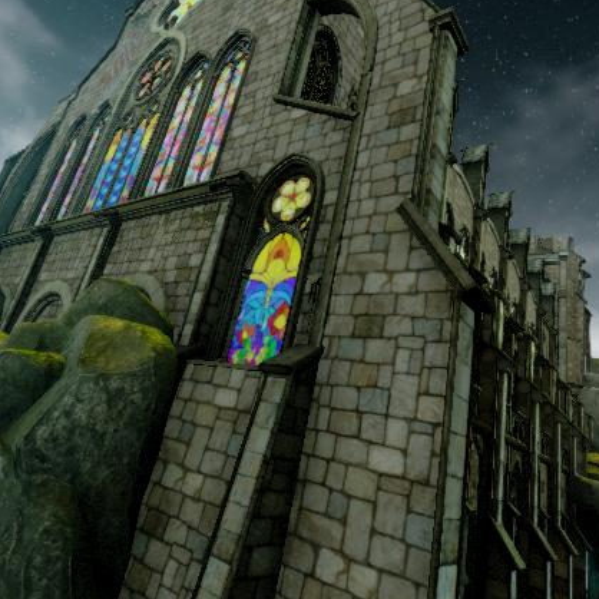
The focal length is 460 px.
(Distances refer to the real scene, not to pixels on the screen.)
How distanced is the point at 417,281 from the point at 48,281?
47.3ft

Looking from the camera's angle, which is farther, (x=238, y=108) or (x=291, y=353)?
(x=238, y=108)

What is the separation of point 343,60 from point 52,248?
43.5 feet

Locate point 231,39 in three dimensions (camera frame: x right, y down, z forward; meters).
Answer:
(-2.45, -9.44, 15.90)

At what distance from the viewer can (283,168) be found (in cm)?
1153

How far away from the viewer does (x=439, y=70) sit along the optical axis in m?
9.51

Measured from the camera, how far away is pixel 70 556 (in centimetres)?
685

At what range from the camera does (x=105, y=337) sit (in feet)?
27.9

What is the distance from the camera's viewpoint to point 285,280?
13.7 m

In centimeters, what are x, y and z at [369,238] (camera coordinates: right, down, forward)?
(138, -124, 901)

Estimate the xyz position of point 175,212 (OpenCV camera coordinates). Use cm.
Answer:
(-366, -261, 1341)

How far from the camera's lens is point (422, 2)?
10.6m

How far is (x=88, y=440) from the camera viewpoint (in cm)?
753

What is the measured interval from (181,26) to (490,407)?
20537 millimetres

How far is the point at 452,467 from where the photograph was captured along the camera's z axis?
6919 mm

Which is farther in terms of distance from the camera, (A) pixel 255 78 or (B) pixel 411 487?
(A) pixel 255 78

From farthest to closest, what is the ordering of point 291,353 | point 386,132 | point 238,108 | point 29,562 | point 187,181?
1. point 187,181
2. point 238,108
3. point 386,132
4. point 291,353
5. point 29,562

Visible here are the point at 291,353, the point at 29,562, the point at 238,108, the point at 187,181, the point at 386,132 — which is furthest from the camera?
the point at 187,181

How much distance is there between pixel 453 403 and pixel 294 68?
1098 centimetres

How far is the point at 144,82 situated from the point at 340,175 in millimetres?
14784

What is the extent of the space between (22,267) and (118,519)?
49.3 ft

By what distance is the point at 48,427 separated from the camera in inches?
291

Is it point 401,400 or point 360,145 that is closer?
point 401,400
